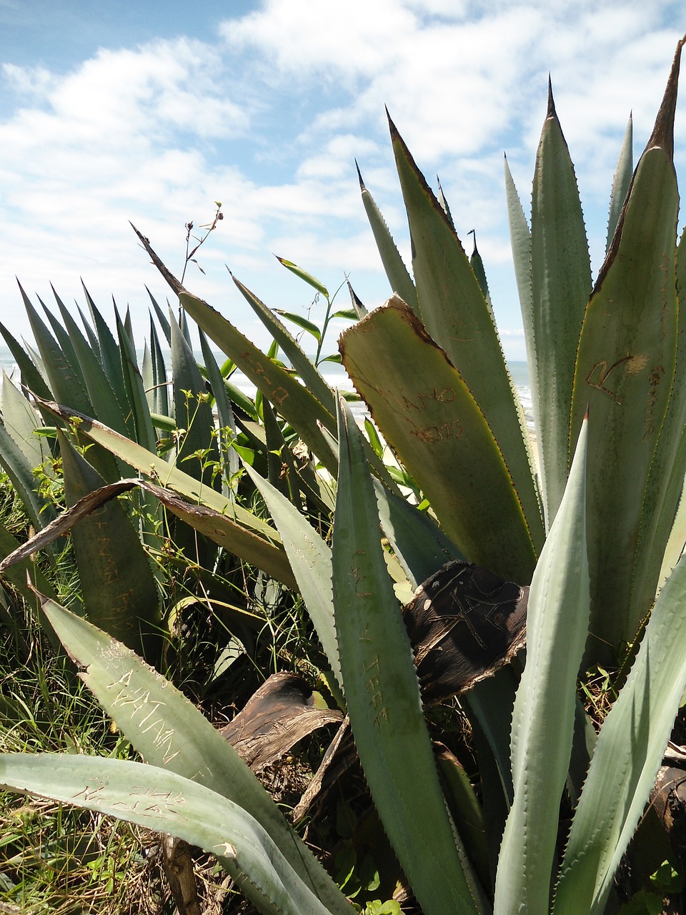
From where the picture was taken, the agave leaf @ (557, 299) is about 1.66 metres away.
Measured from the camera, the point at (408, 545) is 1.61 metres away.
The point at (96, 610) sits 1.84 metres from the camera.
